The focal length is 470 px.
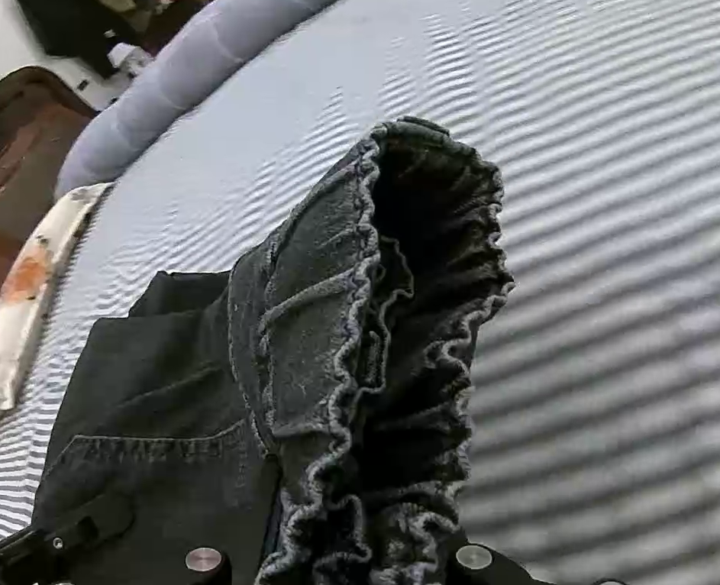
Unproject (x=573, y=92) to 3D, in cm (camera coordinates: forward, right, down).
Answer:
(28.8, 15.1, -14.6)

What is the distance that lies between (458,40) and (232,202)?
301 mm

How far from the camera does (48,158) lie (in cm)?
149.4

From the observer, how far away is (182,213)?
0.597m

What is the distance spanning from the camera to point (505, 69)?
348mm

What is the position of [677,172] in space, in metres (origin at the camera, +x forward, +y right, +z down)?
(0.208, 0.174, -0.070)

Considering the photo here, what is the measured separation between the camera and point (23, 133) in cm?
145.2

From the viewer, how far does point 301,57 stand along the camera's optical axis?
2.257ft

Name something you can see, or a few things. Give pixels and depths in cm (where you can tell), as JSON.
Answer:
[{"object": "floral pillow", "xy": [24, 304], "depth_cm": 81.2}, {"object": "pants", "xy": [337, 304]}, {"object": "grey-and-white striped sheet", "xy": [681, 212], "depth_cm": 19.6}]

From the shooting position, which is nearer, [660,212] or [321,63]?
[660,212]

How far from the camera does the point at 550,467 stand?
0.173m

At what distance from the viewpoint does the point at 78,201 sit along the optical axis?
3.412 ft

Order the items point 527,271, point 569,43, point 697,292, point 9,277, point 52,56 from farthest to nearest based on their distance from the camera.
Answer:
point 52,56 → point 9,277 → point 569,43 → point 527,271 → point 697,292

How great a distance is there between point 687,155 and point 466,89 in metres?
0.199

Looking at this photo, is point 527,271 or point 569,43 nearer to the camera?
point 527,271

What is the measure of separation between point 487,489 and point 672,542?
8.5 centimetres

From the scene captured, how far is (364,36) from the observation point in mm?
575

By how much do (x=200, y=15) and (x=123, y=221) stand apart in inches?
21.67
